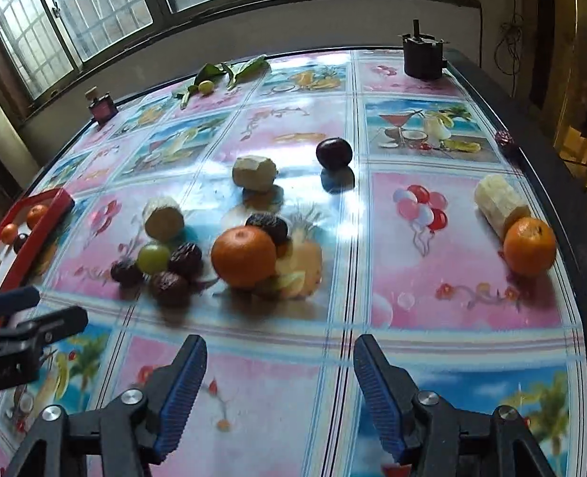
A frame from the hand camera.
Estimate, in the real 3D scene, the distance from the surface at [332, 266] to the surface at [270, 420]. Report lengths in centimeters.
9.4 cm or so.
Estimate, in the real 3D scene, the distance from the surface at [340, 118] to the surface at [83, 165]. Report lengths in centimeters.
41.4 cm or so.
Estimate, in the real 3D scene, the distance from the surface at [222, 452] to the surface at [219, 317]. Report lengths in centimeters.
7.8 cm or so.
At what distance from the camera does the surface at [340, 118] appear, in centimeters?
Its depth is about 28.8 cm.
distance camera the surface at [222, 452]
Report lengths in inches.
Roughly 4.4 in.
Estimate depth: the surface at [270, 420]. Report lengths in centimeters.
It's about 12.1 cm away.
